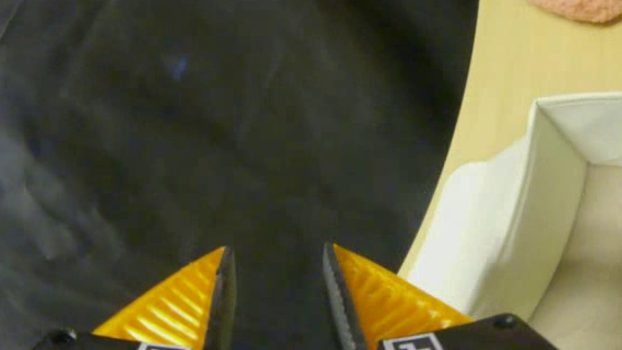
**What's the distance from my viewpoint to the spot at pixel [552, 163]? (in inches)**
That's 8.0 inches.

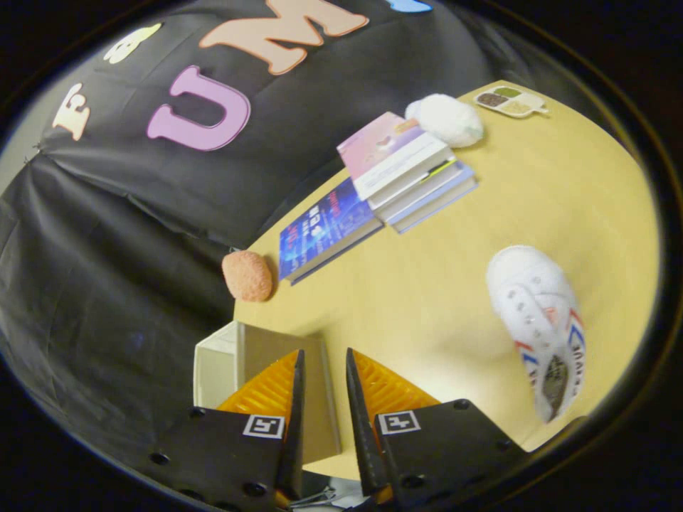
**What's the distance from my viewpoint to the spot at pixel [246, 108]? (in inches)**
That's 19.4 inches.

